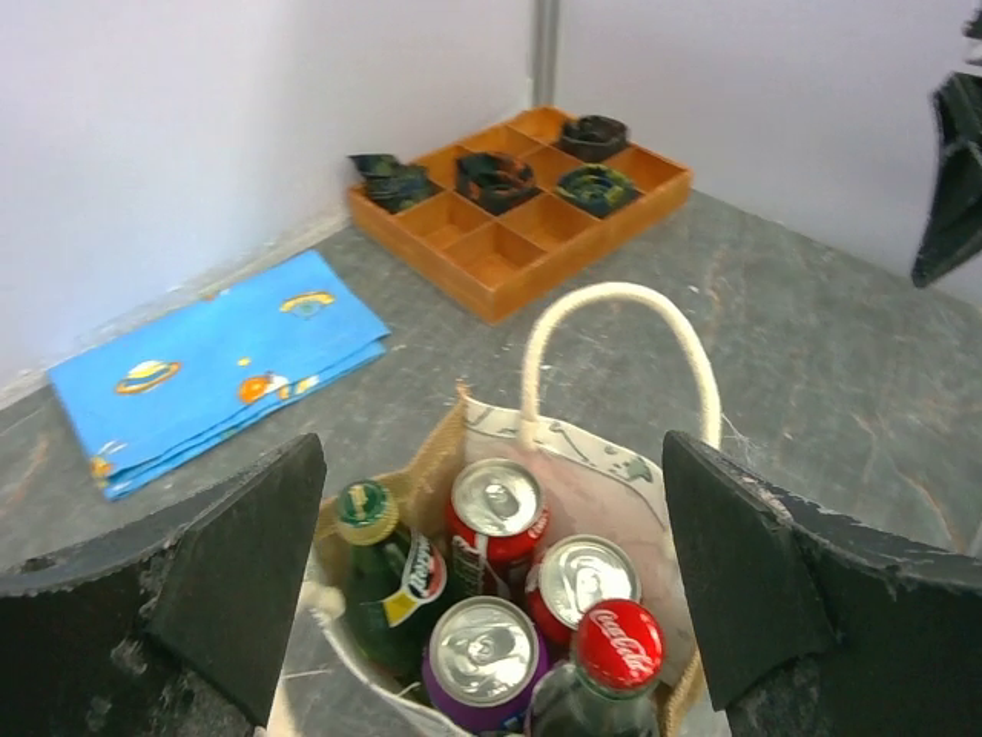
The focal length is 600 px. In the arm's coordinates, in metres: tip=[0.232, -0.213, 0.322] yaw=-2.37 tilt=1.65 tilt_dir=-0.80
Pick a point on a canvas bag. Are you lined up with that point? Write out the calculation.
Canvas bag: at (617, 489)
Where the gripper would land, going straight down: (503, 688)
Offset right in the image ≈ 0.071 m
Offset up in the image ≈ 0.108 m
Image right, in the arm's axes = (cos(yaw), sin(yaw)) = (cos(-2.37), sin(-2.37)) = (-0.717, -0.697)
Image up, in the arm's axes = (-sin(yaw), cos(yaw)) = (0.697, -0.717)
Move = offset right × image right + offset up × image up = 0.071 × (-0.717, -0.697) + 0.108 × (0.697, -0.717) = (0.024, -0.127) m
Goal = tip + move = (0.232, -0.213) + (0.024, -0.127) = (0.256, -0.340) m
Length of the move = √(0.024² + (-0.127)²) = 0.129 m
Lined up (within 0.02 m)? 0.129 ≥ 0.02, so no
